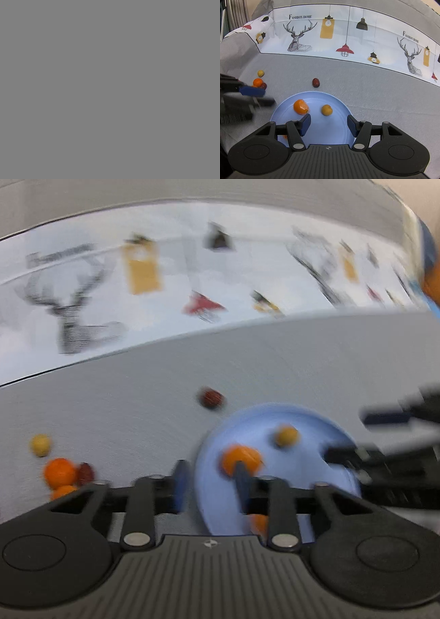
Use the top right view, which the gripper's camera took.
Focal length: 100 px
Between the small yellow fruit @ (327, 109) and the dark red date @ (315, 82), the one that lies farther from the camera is the dark red date.
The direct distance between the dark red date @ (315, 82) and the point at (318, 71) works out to 0.072 m.
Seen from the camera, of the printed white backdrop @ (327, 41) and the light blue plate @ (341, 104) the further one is the printed white backdrop.
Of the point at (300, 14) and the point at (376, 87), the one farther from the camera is the point at (300, 14).
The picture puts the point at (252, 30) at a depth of 0.334 m.
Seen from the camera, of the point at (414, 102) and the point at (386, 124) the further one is the point at (414, 102).
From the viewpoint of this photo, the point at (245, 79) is 0.315 m away.
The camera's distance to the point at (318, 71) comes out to 0.360 m.
